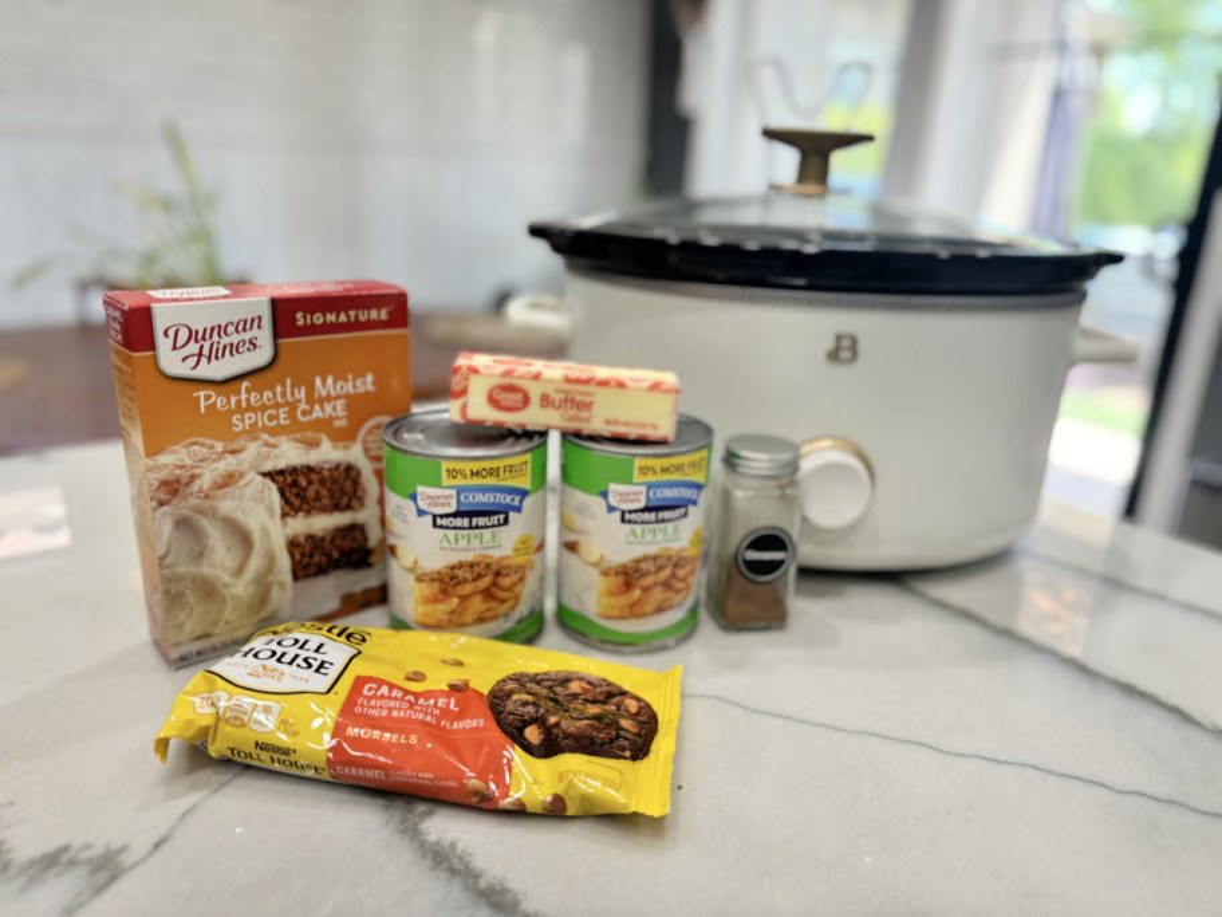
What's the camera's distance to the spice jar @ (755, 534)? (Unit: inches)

It's 23.4 in away.

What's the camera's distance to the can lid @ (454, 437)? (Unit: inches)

It's 22.4 in away.

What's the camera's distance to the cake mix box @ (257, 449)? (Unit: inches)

It's 21.5 in away.

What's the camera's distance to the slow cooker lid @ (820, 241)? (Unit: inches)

It's 24.1 in away.

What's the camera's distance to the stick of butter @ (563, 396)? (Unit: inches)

It's 21.7 in away.

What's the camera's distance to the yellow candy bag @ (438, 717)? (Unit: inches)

It's 19.3 in away.

